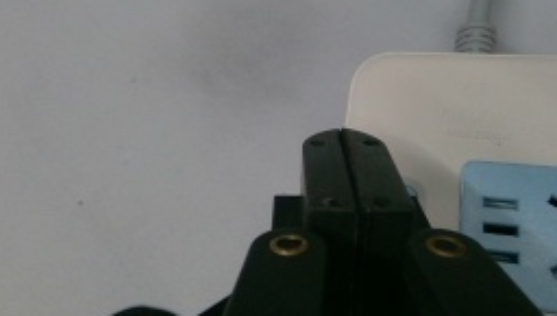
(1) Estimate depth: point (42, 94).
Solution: 8.0 inches
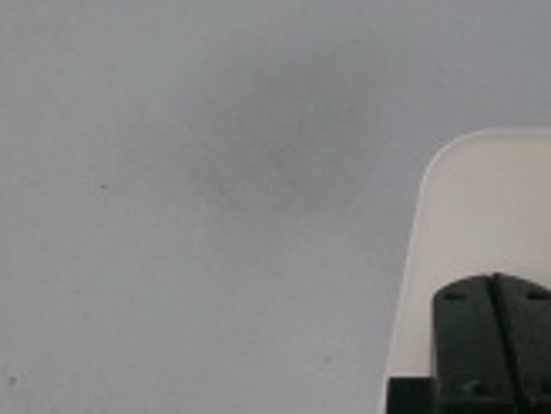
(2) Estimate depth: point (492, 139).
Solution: 5.1 inches
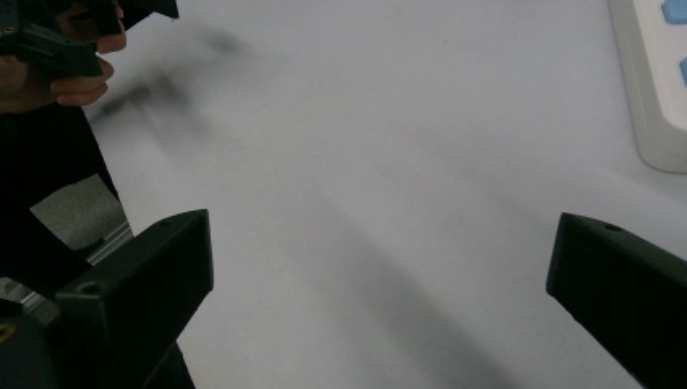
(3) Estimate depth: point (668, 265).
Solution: 2.6 inches
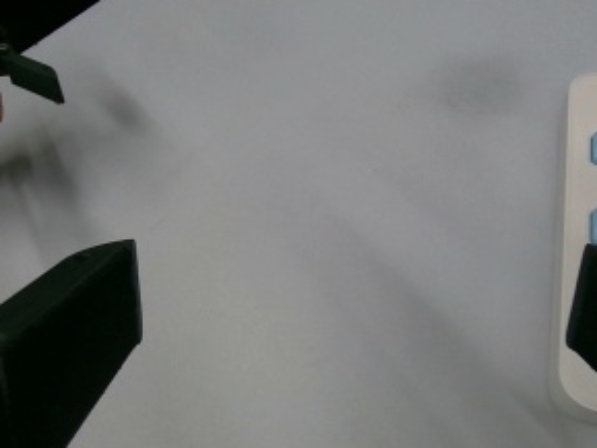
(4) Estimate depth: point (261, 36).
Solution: 14.7 inches
